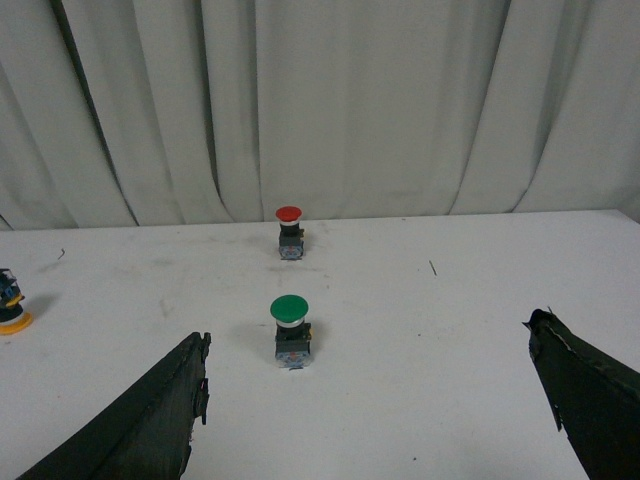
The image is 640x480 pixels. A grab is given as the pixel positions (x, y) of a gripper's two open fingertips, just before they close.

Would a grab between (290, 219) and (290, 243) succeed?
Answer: Yes

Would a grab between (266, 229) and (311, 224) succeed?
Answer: Yes

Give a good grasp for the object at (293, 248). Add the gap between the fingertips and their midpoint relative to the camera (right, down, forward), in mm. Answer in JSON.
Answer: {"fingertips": [[270, 231], [309, 230]], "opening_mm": 58, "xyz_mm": [-46, -22, 600]}

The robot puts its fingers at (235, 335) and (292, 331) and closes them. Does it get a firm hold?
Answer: No

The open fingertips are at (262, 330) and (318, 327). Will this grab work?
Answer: Yes

